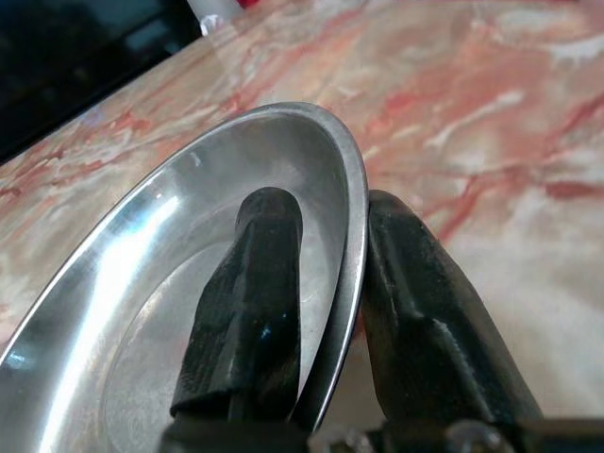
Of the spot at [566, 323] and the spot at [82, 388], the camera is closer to the spot at [566, 323].
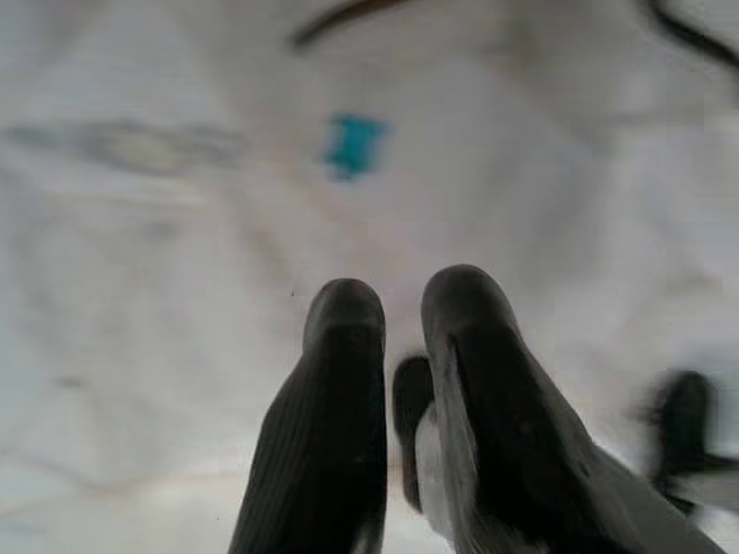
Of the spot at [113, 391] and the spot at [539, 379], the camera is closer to the spot at [539, 379].
